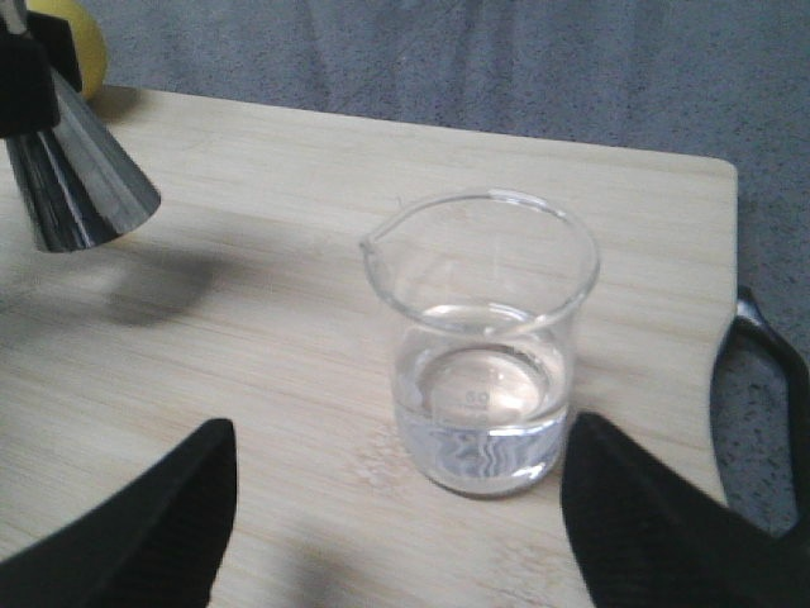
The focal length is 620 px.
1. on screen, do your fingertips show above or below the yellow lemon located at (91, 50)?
below
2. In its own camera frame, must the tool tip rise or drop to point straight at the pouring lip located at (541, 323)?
up
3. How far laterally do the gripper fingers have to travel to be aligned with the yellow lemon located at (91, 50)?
16.1cm to the left
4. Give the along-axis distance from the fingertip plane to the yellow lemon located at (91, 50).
25.0cm
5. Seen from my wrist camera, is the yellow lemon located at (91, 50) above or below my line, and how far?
7.4cm up
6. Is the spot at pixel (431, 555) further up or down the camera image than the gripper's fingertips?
down
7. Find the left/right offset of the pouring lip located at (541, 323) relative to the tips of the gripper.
2.6cm to the right
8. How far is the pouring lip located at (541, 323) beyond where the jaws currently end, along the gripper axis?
1.4cm
